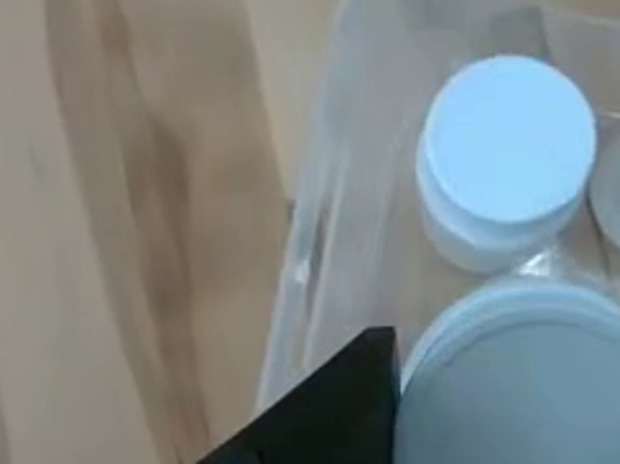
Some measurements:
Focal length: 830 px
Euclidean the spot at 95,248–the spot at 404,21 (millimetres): 99
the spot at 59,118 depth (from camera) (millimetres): 233
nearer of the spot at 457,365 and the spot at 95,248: spot at 457,365
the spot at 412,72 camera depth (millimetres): 211
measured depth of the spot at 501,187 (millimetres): 136
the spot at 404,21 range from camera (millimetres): 212
